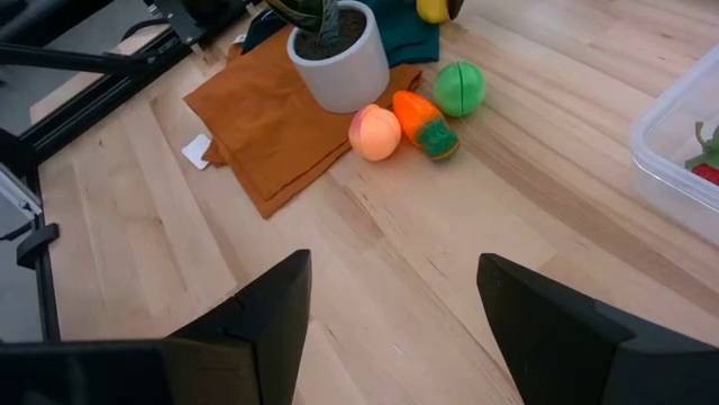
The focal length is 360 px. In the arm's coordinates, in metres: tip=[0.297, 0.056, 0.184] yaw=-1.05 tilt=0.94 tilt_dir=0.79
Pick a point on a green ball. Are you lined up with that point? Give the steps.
Green ball: pixel (461, 88)
Where the gripper would land if it went straight down: (460, 355)
Gap right in the image ≈ 0.037 m
Gap up in the image ≈ 0.221 m
Image right, in the arm's axes = (cos(yaw), sin(yaw)) = (cos(-1.05), sin(-1.05)) = (0.498, -0.867)
Image up, in the arm's axes = (-sin(yaw), cos(yaw)) = (0.867, 0.498)
Move = gap right × image right + gap up × image up = 0.037 × (0.498, -0.867) + 0.221 × (0.867, 0.498) = (0.210, 0.078) m
New position = tip + move = (0.297, 0.056) + (0.210, 0.078) = (0.507, 0.134) m
Length of the move = √(0.210² + 0.078²) = 0.224 m
Lined up (within 0.02 m)? 0.224 ≥ 0.02, so no
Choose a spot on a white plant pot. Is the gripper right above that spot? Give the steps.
White plant pot: pixel (345, 78)
Where the gripper would land if it went straight down: (460, 355)
Gap right in the image ≈ -0.071 m
Gap up in the image ≈ 0.258 m
Image right, in the arm's axes = (cos(yaw), sin(yaw)) = (cos(-1.05), sin(-1.05)) = (0.498, -0.867)
Image up, in the arm's axes = (-sin(yaw), cos(yaw)) = (0.867, 0.498)
Move = gap right × image right + gap up × image up = -0.071 × (0.498, -0.867) + 0.258 × (0.867, 0.498) = (0.188, 0.190) m
New position = tip + move = (0.297, 0.056) + (0.188, 0.190) = (0.485, 0.246) m
Length of the move = √(0.188² + 0.190²) = 0.267 m
Lined up (within 0.02 m)? 0.267 ≥ 0.02, so no
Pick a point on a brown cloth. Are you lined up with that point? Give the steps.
Brown cloth: pixel (278, 136)
Where the gripper would land if it went straight down: (460, 355)
Gap right in the image ≈ -0.169 m
Gap up in the image ≈ 0.242 m
Image right, in the arm's axes = (cos(yaw), sin(yaw)) = (cos(-1.05), sin(-1.05)) = (0.498, -0.867)
Image up, in the arm's axes = (-sin(yaw), cos(yaw)) = (0.867, 0.498)
Move = gap right × image right + gap up × image up = -0.169 × (0.498, -0.867) + 0.242 × (0.867, 0.498) = (0.126, 0.267) m
New position = tip + move = (0.297, 0.056) + (0.126, 0.267) = (0.423, 0.323) m
Length of the move = √(0.126² + 0.267²) = 0.295 m
Lined up (within 0.02 m)? 0.295 ≥ 0.02, so no
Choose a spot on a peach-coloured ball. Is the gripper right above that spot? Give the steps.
Peach-coloured ball: pixel (375, 129)
Where the gripper would land if it went straight down: (460, 355)
Gap right in the image ≈ -0.044 m
Gap up in the image ≈ 0.191 m
Image right, in the arm's axes = (cos(yaw), sin(yaw)) = (cos(-1.05), sin(-1.05)) = (0.498, -0.867)
Image up, in the arm's axes = (-sin(yaw), cos(yaw)) = (0.867, 0.498)
Move = gap right × image right + gap up × image up = -0.044 × (0.498, -0.867) + 0.191 × (0.867, 0.498) = (0.144, 0.133) m
New position = tip + move = (0.297, 0.056) + (0.144, 0.133) = (0.441, 0.189) m
Length of the move = √(0.144² + 0.133²) = 0.196 m
Lined up (within 0.02 m)? 0.196 ≥ 0.02, so no
